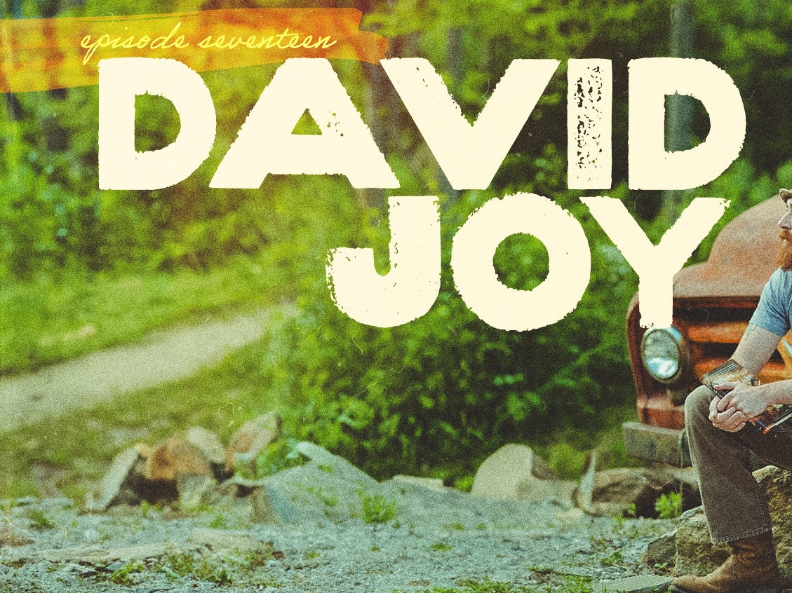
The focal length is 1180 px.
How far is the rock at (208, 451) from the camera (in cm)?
750.8
